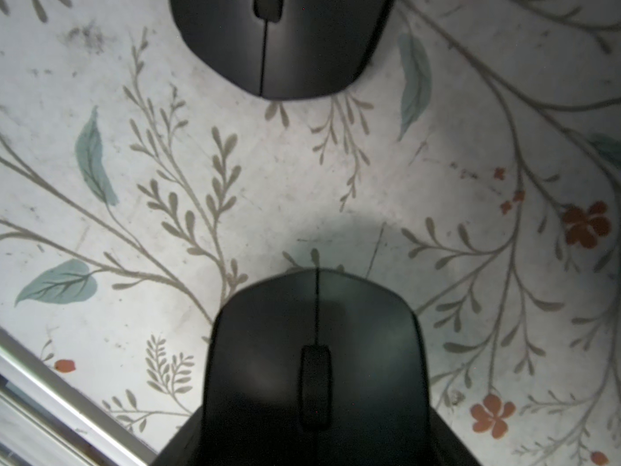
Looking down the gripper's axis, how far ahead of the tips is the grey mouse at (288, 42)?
Around 0.9 inches.
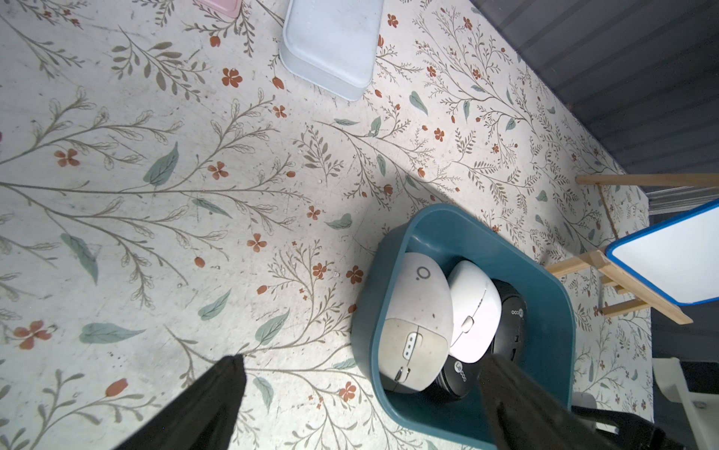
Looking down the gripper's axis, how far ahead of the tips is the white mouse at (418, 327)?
Around 2.9 inches.
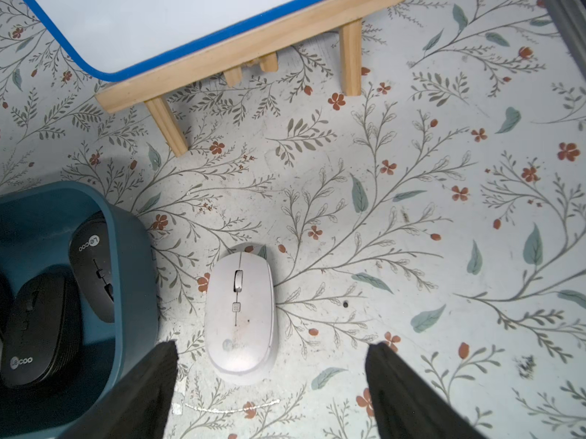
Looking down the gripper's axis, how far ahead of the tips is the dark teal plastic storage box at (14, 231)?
Around 5.5 inches.
